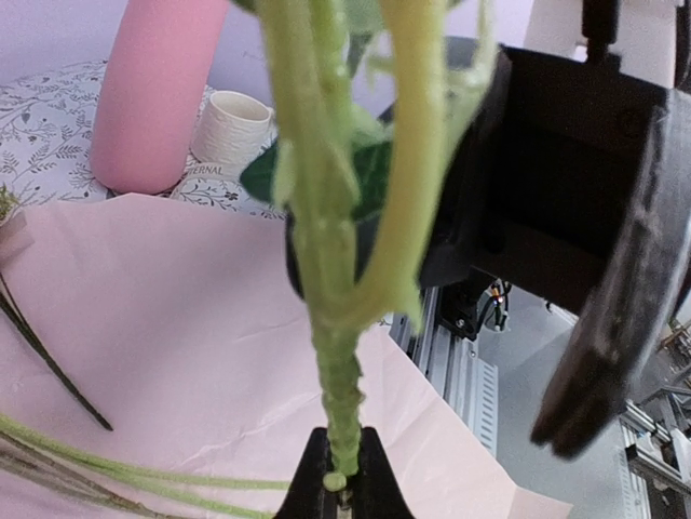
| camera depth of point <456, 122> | 3 in |
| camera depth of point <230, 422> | 10 in |
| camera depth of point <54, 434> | 7 in |
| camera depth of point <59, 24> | 16 in |
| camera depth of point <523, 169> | 3 in |
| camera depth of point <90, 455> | 7 in |
